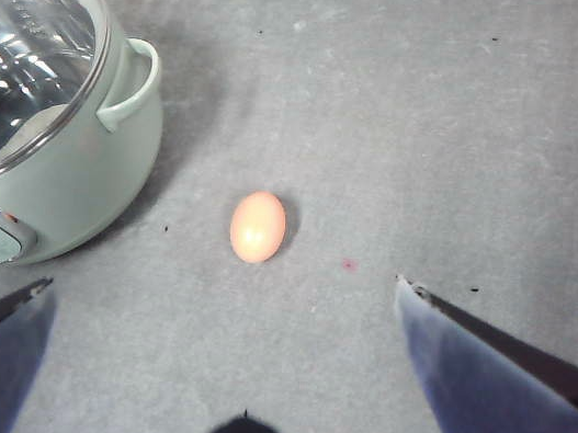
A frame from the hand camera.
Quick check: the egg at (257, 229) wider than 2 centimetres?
Yep.

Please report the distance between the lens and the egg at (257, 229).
37.3 centimetres.

